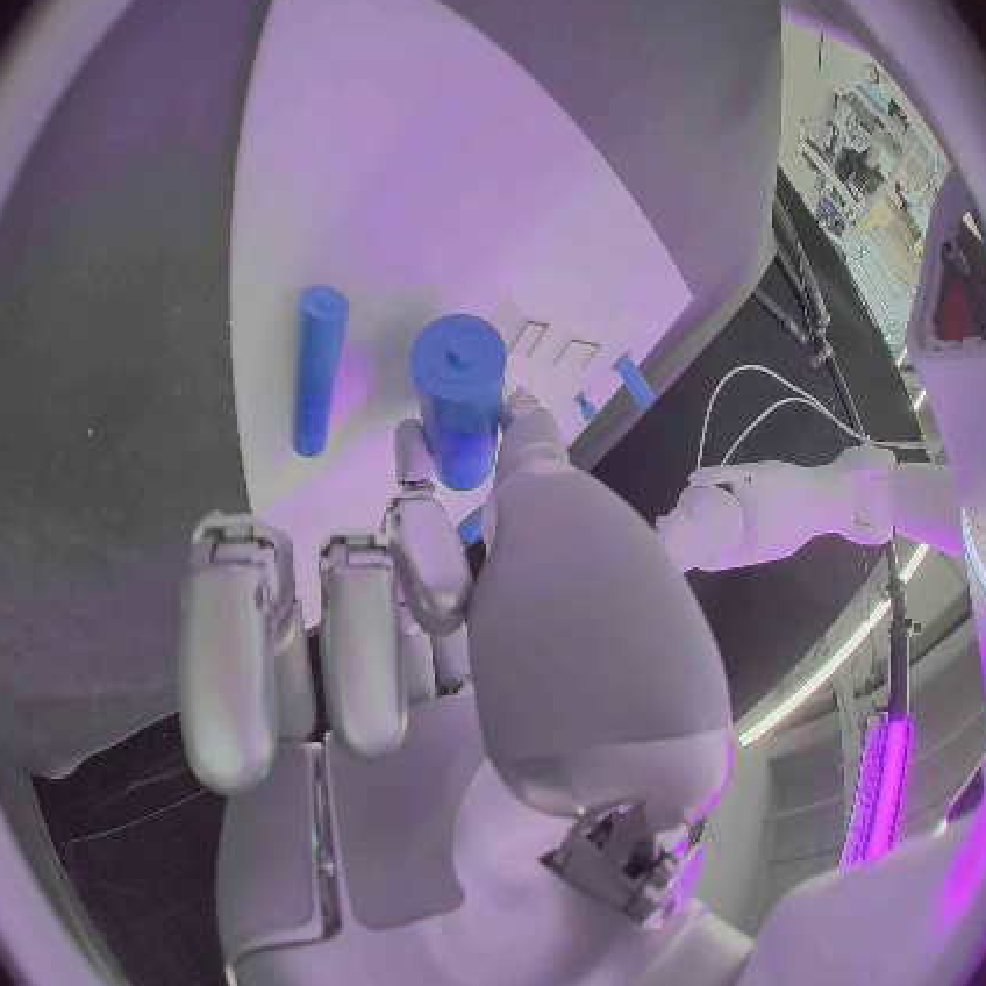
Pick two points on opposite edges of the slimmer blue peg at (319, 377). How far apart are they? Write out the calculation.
Physical size ≈ 4.7 cm
Endpoints: (315, 457), (324, 287)
Size in pixels = √((324 - 315)² + (457 - 287)²) = 170 px
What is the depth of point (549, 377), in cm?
18.5
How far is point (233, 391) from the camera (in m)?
0.082
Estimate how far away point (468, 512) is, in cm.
35.9
